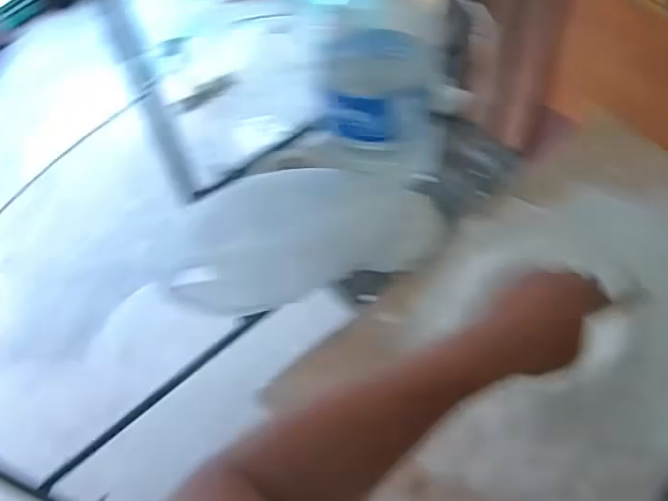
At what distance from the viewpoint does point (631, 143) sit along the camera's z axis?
844 millimetres

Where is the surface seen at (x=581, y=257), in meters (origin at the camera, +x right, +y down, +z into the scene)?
(0.330, 0.001, 0.731)

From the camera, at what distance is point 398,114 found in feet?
2.481

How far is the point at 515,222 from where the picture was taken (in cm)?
78.9

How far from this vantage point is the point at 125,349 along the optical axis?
174.4 centimetres

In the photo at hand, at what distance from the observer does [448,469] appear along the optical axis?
0.595 meters

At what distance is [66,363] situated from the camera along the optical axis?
173.4cm

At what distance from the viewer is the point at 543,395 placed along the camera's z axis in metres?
0.622

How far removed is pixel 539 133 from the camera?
1758 mm

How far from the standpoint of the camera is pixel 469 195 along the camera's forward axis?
837 millimetres
